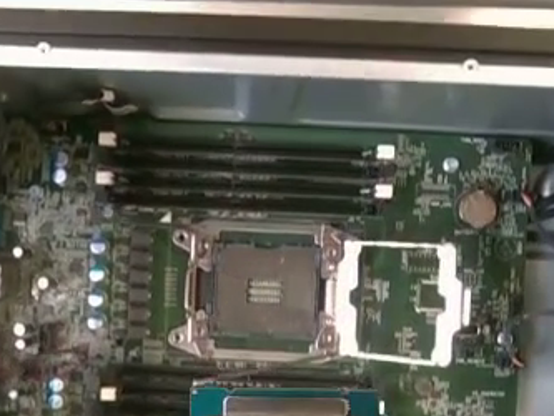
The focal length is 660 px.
(1) Depth reading at point (483, 245)?
Options: 37 centimeters | 25 centimeters
Solution: 37 centimeters
(2) Of point (2, 270) and point (539, 222), which is a longer way from the camera?
Options: point (539, 222) | point (2, 270)
Solution: point (539, 222)
(3) What's the camera's distance to point (461, 240)?
Options: 37 centimeters | 58 centimeters | 90 centimeters
Solution: 37 centimeters
(4) Could you estimate how far point (187, 338) is from the camera?
Options: 36 centimeters | 58 centimeters
Solution: 36 centimeters
(5) Find the distance between point (187, 338) and point (526, 293).
Options: 30 centimeters | 20 centimeters
Solution: 20 centimeters
(6) Let me know the depth of point (526, 293).
Options: 27 centimeters | 39 centimeters | 18 centimeters
Solution: 39 centimeters
(7) How far off is point (245, 348) from whoever took this picture?
Options: 17 centimeters | 36 centimeters | 24 centimeters | 11 centimeters
Solution: 36 centimeters
(8) How far apart are point (539, 222) and point (2, 270) in real space, point to point?
Options: 65 centimeters | 30 centimeters
Solution: 30 centimeters
